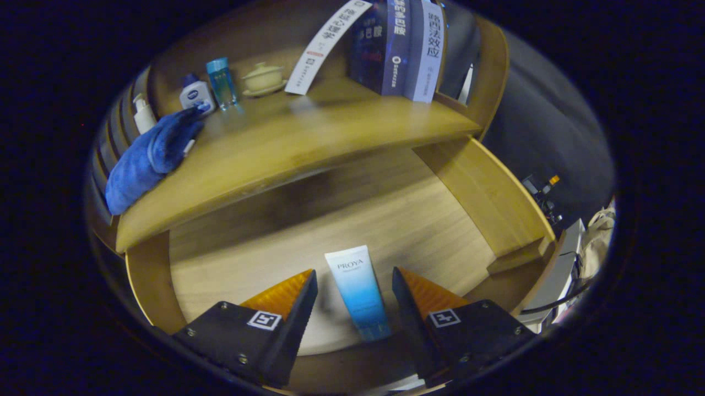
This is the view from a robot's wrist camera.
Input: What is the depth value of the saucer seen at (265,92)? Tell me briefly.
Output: Looks like 220 millimetres.
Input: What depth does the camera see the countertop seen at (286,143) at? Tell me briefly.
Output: Maybe 142 millimetres.
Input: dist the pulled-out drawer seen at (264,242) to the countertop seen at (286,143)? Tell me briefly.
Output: ~148 millimetres
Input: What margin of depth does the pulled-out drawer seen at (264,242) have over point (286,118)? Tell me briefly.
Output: Around 38 millimetres, I think.
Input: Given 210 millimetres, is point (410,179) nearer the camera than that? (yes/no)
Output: No
